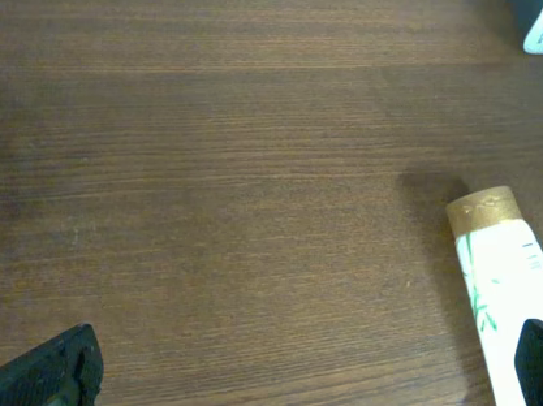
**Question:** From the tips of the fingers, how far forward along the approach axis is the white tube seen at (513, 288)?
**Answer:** 14.8 centimetres.

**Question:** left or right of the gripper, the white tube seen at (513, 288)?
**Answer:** Right.

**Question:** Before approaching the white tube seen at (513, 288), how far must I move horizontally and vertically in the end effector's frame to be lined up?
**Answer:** Right: 13.1 centimetres, then down: 10.1 centimetres.

